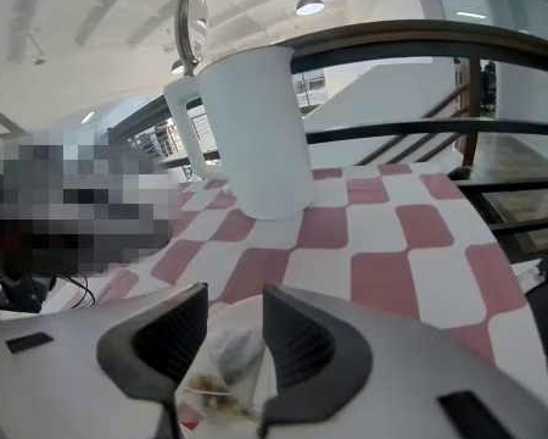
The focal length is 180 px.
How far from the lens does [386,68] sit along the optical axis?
122.9 cm

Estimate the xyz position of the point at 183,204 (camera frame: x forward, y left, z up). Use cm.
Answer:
(41.2, 22.2, 3.4)

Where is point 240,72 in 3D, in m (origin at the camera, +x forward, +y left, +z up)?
(0.173, 0.033, 0.172)

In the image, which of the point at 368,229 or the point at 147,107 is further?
the point at 147,107

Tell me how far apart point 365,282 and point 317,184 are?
21.4cm

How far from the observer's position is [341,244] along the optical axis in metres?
0.233

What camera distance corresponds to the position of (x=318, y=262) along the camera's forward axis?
8.58 inches

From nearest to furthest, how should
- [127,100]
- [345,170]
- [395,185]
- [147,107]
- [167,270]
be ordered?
[167,270] → [395,185] → [345,170] → [147,107] → [127,100]

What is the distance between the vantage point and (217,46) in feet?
12.951

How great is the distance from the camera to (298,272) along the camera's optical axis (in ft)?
0.696

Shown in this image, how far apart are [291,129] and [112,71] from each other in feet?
18.882

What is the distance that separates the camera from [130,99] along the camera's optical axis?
3.272 meters

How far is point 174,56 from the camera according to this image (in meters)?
3.703

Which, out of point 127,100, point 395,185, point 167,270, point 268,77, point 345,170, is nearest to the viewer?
point 268,77

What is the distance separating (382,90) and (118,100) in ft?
18.174

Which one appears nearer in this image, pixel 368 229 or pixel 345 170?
pixel 368 229

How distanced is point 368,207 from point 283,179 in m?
0.139

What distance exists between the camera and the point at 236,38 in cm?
395.7

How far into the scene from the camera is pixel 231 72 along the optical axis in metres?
0.172

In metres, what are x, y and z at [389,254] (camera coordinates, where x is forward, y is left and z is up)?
(0.207, -0.136, -0.043)

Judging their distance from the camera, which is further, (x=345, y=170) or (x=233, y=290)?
(x=345, y=170)

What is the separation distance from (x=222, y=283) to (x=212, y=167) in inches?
7.55

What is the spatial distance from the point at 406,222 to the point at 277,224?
0.184 meters
